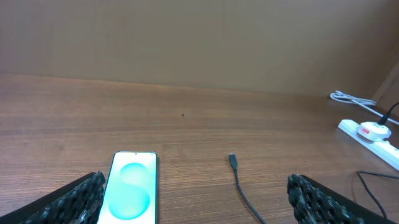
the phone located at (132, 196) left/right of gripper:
Left.
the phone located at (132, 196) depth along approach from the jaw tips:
4.7 in.
